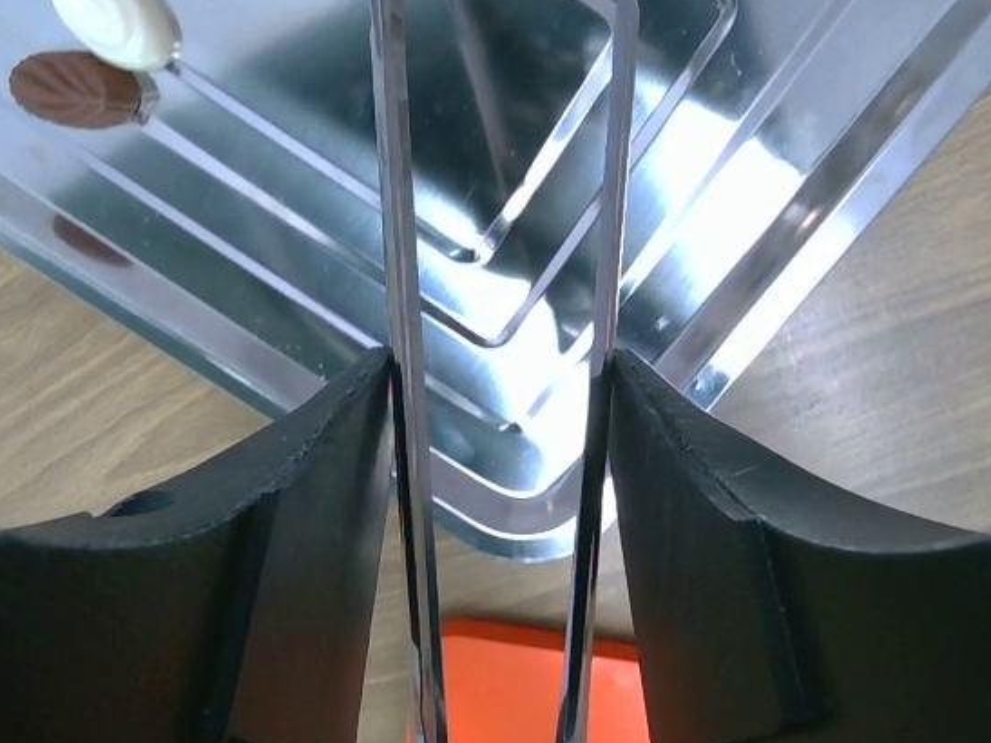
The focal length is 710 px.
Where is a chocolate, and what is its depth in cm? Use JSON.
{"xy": [67, 89], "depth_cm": 22.1}
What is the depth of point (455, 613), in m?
0.27
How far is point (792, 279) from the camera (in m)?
0.21
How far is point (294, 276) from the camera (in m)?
0.24
